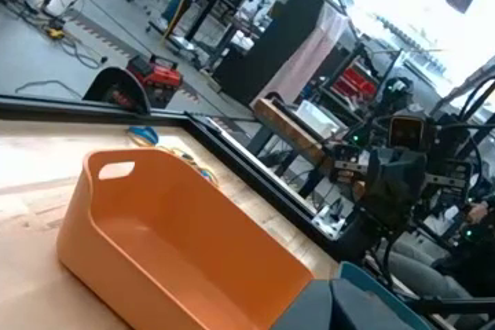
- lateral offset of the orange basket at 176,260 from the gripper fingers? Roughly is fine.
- Left 123mm.
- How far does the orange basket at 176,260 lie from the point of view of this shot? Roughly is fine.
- 431mm.
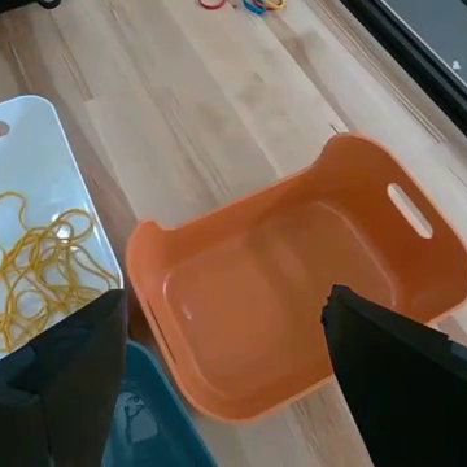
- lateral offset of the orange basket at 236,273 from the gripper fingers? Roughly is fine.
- Right 26mm.
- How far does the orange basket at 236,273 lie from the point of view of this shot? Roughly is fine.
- 349mm.
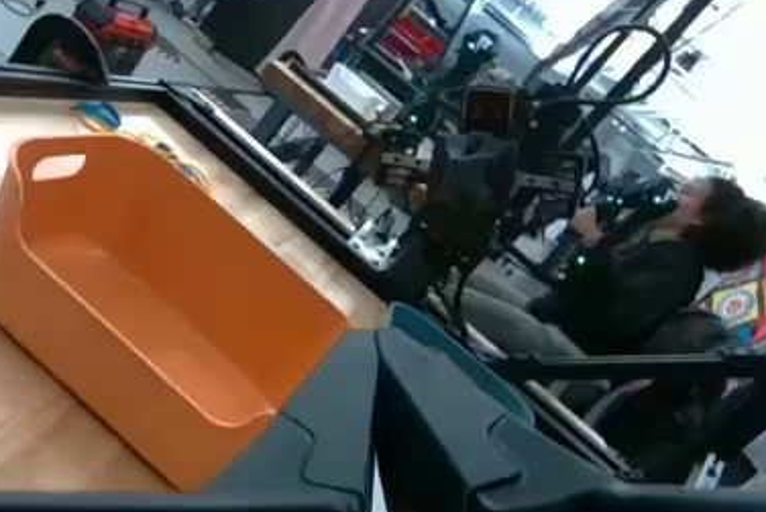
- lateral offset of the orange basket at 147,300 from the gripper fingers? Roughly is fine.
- Left 123mm.
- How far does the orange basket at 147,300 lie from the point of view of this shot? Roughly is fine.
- 431mm.
